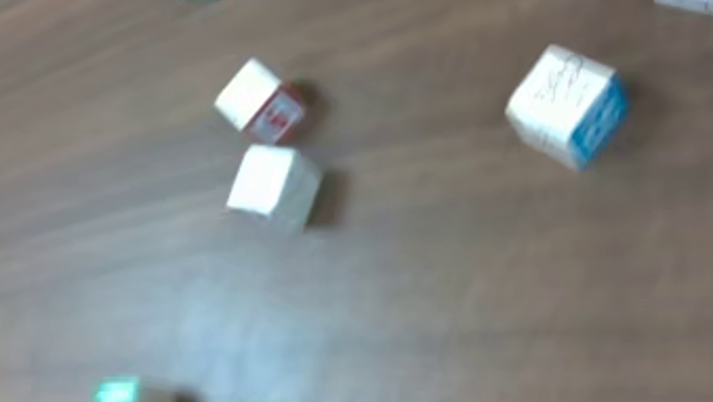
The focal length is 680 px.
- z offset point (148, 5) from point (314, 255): 14.3cm.
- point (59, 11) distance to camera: 54.0cm.
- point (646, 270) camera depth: 26.9cm.
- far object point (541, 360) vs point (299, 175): Point (299, 175).
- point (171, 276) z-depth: 38.1cm.
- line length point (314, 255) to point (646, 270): 15.0cm.
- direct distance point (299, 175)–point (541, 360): 14.1cm.
